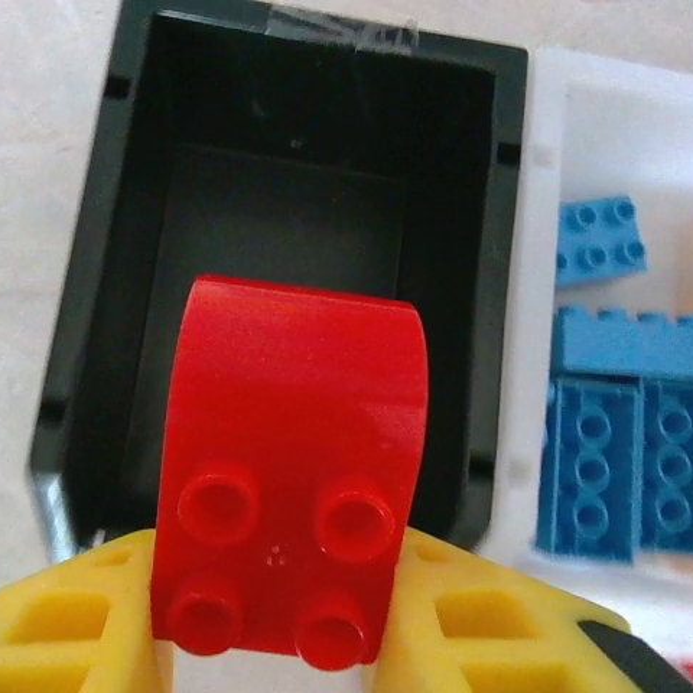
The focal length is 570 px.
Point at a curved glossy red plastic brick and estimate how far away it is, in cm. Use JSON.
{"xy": [296, 410], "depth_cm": 6.6}
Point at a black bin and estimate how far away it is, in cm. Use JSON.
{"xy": [283, 145], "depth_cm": 22.3}
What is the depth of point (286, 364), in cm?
6.7
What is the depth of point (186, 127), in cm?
21.9
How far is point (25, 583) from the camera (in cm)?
7.1
